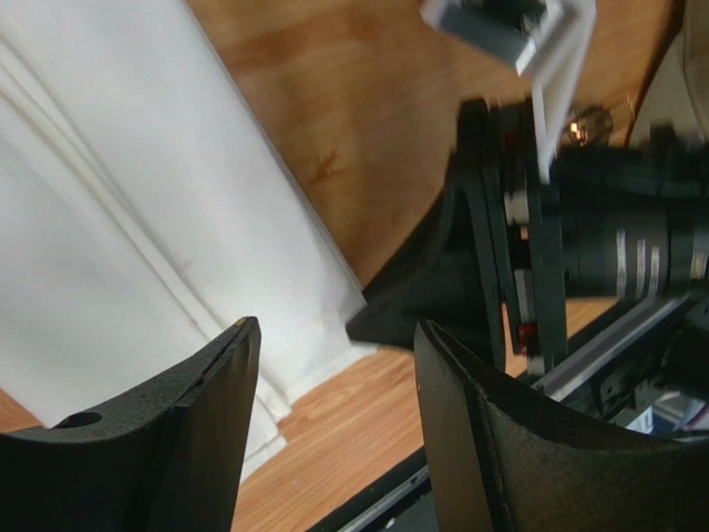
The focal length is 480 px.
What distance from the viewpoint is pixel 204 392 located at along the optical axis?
89 millimetres

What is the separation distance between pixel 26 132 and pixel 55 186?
0.076ft

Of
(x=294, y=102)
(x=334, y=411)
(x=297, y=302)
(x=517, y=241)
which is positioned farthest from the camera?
(x=334, y=411)

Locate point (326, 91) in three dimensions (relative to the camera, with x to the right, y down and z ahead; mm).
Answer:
(-14, -88, 242)

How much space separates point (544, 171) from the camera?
15.6 cm

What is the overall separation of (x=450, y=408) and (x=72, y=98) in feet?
0.620

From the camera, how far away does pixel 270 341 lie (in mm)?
258

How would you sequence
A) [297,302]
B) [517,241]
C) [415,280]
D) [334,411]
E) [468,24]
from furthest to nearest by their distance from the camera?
[334,411]
[297,302]
[415,280]
[517,241]
[468,24]

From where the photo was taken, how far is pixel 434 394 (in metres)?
0.120

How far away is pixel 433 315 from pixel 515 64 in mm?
104

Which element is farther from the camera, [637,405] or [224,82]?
[637,405]

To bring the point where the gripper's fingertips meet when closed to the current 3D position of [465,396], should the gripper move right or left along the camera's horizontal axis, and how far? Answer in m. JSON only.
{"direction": "right", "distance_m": 0.027}

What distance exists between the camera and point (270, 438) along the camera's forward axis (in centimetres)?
27.0

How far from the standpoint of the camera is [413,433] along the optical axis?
32.4 cm

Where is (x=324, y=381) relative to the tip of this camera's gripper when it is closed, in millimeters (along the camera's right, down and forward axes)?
(-12, 48, 131)

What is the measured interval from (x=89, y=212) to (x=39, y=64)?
60mm

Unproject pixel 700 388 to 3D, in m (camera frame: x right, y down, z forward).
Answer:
(0.292, 0.103, 0.407)

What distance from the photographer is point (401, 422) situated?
317 millimetres

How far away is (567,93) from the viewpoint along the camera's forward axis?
0.150 meters

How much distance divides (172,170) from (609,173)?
7.01 inches

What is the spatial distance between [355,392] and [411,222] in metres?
0.109

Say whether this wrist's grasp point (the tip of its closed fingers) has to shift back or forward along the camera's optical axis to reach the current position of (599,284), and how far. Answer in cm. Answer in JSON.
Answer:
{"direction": "forward", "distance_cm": 2.4}

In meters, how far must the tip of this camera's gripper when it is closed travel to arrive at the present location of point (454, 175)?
0.063

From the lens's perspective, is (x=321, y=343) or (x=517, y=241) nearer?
(x=517, y=241)

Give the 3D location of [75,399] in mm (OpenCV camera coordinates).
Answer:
(-130, 62, 216)

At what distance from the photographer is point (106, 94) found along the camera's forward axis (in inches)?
7.71
